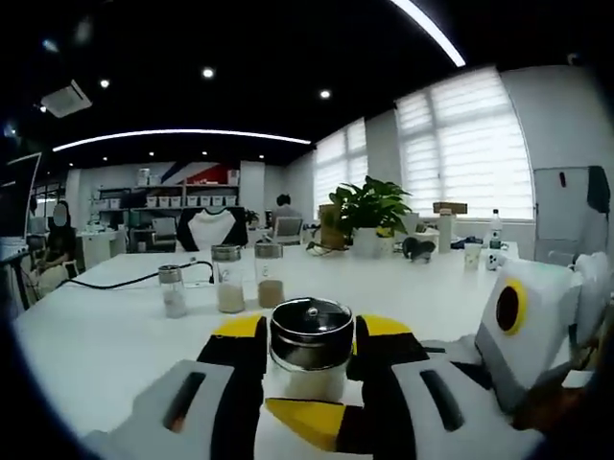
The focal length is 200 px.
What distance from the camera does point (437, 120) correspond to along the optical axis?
6.167 feet

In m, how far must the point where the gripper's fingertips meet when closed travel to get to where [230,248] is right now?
0.25

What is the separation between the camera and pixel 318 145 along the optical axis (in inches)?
169.14

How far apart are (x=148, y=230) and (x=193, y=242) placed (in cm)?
413.3

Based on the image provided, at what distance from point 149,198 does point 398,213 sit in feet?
17.41

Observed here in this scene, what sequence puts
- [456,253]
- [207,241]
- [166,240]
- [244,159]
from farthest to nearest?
[244,159] → [166,240] → [207,241] → [456,253]

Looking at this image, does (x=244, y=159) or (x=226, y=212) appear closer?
(x=226, y=212)

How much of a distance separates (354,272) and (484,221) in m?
1.83

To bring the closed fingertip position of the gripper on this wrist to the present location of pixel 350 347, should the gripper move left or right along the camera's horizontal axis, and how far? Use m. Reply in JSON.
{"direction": "right", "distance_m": 0.022}

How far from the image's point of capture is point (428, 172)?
212.1 cm

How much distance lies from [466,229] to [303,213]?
373.6cm

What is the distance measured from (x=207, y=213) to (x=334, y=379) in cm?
128.4

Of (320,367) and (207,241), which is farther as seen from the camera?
(207,241)

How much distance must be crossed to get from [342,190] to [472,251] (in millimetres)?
619

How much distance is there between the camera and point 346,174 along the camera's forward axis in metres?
3.51

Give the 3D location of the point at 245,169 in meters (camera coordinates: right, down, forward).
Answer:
(-1.815, -1.571, 4.977)

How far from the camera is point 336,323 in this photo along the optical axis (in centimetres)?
9.1

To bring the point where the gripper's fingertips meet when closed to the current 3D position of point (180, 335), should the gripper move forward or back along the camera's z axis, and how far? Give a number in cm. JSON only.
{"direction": "forward", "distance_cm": 9.7}

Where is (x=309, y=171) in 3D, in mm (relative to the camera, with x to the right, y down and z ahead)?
(-100, -1362, 4661)

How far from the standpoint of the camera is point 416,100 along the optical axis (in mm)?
2072

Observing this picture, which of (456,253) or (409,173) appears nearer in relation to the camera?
(456,253)

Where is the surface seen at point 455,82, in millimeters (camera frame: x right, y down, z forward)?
(1733, -1782, 1507)

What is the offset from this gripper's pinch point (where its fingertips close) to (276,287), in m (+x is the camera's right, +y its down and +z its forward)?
(-0.067, 0.061, 0.243)

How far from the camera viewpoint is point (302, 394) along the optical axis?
0.273 ft

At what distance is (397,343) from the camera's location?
6.8 centimetres

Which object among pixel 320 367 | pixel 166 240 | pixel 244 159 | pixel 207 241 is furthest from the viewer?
pixel 244 159

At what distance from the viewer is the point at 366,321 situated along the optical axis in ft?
0.31
